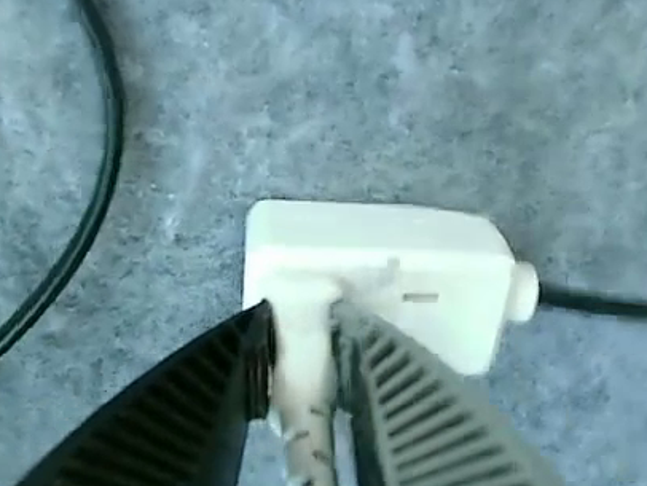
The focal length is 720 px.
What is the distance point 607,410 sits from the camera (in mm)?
208

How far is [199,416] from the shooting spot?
0.338 feet

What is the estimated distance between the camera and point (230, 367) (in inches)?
4.56

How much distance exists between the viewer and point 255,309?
13.2 centimetres

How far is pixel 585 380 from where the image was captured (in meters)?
0.20

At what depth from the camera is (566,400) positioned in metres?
0.20

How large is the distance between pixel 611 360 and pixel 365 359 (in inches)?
4.45

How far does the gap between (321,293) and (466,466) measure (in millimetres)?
56

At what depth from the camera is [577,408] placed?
205 millimetres

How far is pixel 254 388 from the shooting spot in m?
0.12

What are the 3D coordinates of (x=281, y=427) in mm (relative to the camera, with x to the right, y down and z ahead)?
(-7, 33, 128)

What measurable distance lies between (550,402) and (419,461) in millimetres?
122

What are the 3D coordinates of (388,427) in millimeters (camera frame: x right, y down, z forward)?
(9, 25, 98)

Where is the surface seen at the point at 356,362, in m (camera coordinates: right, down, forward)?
(0.005, 0.019, 0.115)

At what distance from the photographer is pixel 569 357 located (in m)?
0.20
